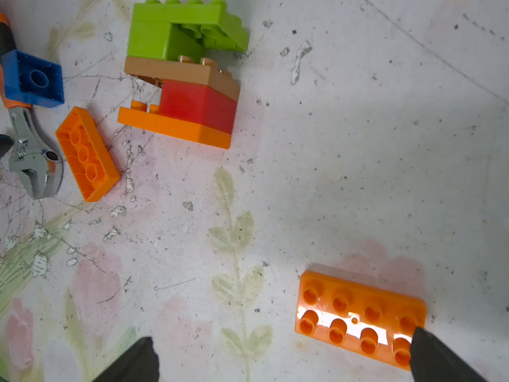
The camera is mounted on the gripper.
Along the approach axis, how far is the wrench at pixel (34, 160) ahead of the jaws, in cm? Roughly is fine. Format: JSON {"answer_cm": 16}
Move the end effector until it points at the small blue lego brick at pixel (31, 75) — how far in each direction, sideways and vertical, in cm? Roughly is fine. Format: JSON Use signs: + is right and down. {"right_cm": -21, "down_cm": -7}
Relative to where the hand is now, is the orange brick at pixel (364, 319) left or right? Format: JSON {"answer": "right"}
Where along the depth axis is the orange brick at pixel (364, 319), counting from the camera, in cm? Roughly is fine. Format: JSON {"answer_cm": 14}
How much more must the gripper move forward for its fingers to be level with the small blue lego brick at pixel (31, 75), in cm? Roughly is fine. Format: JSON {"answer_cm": 17}
